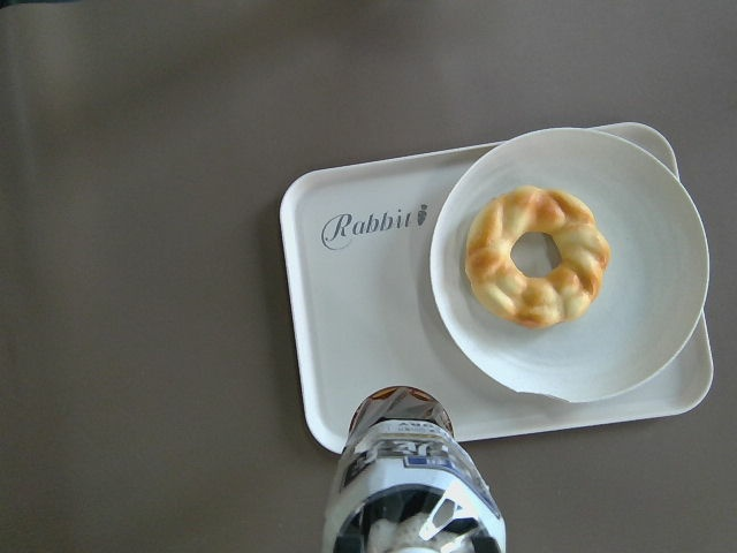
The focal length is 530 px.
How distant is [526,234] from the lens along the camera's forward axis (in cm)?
41.2

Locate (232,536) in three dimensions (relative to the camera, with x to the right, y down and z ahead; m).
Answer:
(-0.109, 0.207, 0.422)

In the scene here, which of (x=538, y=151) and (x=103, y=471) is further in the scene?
(x=103, y=471)

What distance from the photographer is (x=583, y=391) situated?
390mm

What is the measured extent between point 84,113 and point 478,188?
336 millimetres

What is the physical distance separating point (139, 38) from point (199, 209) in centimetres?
15.7

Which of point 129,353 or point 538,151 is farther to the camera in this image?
point 129,353

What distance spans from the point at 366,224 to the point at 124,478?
28.4 centimetres

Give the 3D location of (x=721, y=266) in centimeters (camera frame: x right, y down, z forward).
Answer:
(27.0, -0.6, 40.8)

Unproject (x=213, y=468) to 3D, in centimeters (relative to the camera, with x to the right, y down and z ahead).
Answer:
(-12.5, 15.5, 42.6)

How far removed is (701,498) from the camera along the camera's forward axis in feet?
1.309

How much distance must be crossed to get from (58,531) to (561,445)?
40.9 centimetres

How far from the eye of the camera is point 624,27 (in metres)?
0.423

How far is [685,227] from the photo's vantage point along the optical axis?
0.390 m

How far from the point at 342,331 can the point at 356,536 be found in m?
0.263

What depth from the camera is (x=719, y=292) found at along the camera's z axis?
0.407 metres

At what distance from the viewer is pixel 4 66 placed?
459mm

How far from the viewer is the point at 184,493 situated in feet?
1.399

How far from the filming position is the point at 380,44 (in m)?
0.437

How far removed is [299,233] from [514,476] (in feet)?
0.830
